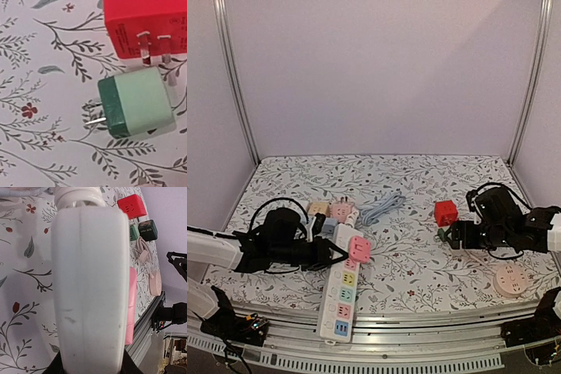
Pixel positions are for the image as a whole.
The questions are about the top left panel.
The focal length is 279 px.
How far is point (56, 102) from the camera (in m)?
0.23
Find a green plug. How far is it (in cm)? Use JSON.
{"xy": [136, 105], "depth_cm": 18.0}
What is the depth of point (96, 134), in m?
0.21
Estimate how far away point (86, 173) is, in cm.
20.5
